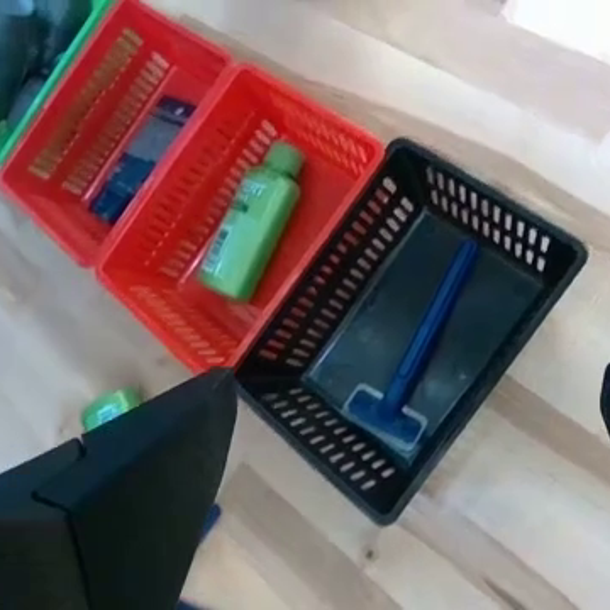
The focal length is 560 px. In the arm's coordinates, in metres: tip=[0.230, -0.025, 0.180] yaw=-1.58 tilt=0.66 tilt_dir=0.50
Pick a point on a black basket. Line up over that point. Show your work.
Black basket: at (417, 322)
Spot straight below the gripper: (533, 408)
Gap right in the image ~ -0.059 m
Gap up in the image ~ 0.047 m
Image right, in the arm's axes = (cos(yaw), sin(yaw)) = (cos(-1.58), sin(-1.58)) = (-0.009, -1.000)
Image up, in the arm's axes = (-sin(yaw), cos(yaw)) = (1.000, -0.009)
Move = gap right * image right + gap up * image up = -0.059 * (-0.009, -1.000) + 0.047 * (1.000, -0.009) = (0.048, 0.059) m
Target = tip + move = (0.230, -0.025) + (0.048, 0.059) = (0.278, 0.034) m
Distance to move = sqrt(0.048**2 + 0.059**2) = 0.076 m
Already lined up (within 0.02 m)? 0.076 >= 0.02, so no
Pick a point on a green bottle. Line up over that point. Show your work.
Green bottle: at (256, 221)
Spot straight below the gripper: (533, 408)
Gap right in the image ~ -0.150 m
Gap up in the image ~ 0.109 m
Image right, in the arm's axes = (cos(yaw), sin(yaw)) = (cos(-1.58), sin(-1.58)) = (-0.009, -1.000)
Image up, in the arm's axes = (-sin(yaw), cos(yaw)) = (1.000, -0.009)
Move = gap right * image right + gap up * image up = -0.150 * (-0.009, -1.000) + 0.109 * (1.000, -0.009) = (0.110, 0.149) m
Target = tip + move = (0.230, -0.025) + (0.110, 0.149) = (0.340, 0.124) m
Distance to move = sqrt(0.110**2 + 0.149**2) = 0.185 m
Already lined up (within 0.02 m)? 0.185 >= 0.02, so no
